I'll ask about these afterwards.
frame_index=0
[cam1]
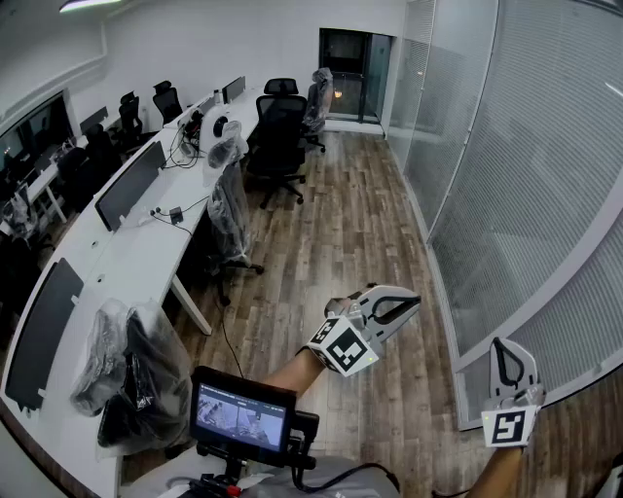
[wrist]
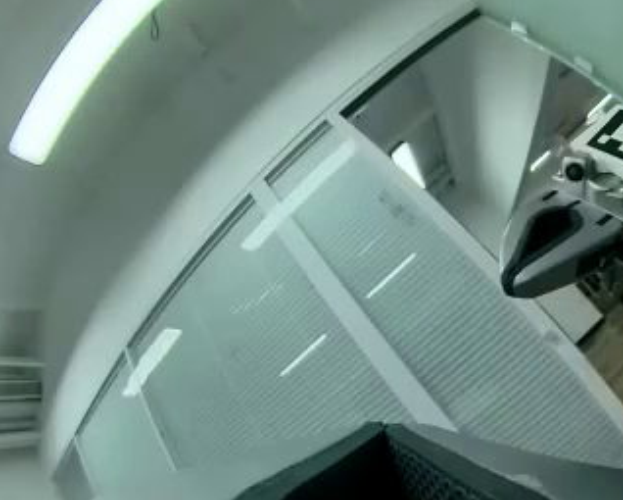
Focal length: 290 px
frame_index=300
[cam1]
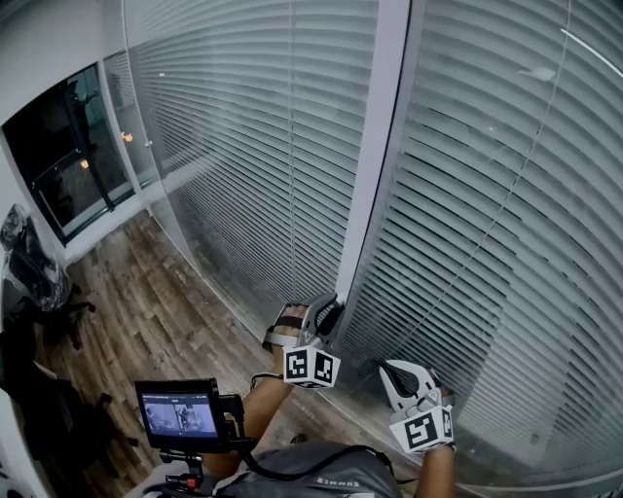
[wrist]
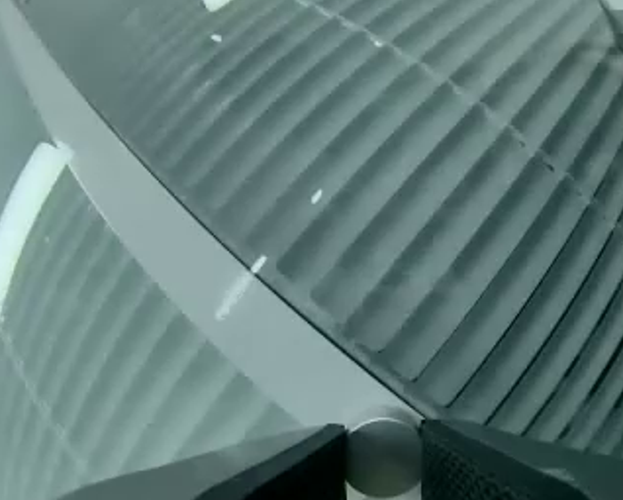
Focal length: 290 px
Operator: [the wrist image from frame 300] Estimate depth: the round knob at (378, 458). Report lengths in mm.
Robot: 87 millimeters
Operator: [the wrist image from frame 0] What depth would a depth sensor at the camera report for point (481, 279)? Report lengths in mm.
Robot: 851 millimeters
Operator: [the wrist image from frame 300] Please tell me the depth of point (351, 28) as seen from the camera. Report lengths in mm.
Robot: 191 millimeters
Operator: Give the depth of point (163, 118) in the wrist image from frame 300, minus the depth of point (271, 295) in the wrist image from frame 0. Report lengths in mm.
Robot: -1040 millimeters
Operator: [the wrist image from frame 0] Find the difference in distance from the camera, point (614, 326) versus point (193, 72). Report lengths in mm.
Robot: 372 millimeters
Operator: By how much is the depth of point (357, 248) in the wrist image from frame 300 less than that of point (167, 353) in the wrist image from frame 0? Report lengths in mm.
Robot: 1340 millimeters
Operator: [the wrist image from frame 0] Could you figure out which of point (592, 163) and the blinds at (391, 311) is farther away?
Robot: the blinds at (391, 311)
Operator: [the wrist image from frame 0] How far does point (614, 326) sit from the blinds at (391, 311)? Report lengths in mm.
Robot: 3247 millimeters
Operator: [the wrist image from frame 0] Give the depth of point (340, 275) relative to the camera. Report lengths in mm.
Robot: 1107 millimeters
